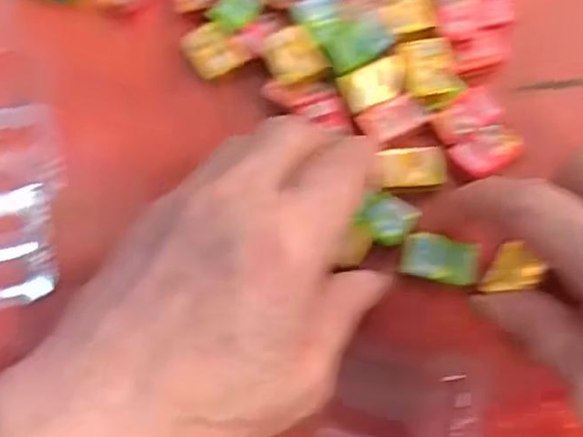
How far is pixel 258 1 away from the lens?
1.001 ft

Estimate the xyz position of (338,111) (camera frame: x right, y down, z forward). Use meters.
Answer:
(0.019, -0.044, 0.279)

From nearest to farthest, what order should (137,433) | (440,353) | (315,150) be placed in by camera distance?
(137,433), (315,150), (440,353)

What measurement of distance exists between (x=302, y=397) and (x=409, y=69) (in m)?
0.15

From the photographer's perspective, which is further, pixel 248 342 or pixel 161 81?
pixel 161 81

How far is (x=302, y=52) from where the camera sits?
28.7 cm

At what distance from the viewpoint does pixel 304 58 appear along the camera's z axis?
0.29 meters

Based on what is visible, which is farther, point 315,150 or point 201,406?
point 315,150

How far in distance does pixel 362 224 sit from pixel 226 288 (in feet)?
0.31

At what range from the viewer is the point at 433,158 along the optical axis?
275 mm

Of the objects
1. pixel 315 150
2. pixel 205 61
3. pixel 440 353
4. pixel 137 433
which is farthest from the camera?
pixel 205 61

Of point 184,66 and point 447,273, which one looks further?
point 184,66

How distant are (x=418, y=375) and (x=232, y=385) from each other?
103 mm

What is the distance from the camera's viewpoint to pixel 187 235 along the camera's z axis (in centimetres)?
19.4

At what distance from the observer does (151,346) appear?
0.586 feet

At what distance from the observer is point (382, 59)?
28.3 centimetres

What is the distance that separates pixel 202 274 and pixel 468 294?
12.0cm

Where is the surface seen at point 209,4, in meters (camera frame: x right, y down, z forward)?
(-0.037, -0.096, 0.308)

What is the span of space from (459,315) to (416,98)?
0.297 ft

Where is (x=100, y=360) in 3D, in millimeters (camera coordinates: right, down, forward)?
(-51, 38, 179)

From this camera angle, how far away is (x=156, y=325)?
0.593 feet

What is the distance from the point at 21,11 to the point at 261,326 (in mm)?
208

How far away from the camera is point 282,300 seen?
19.1 centimetres
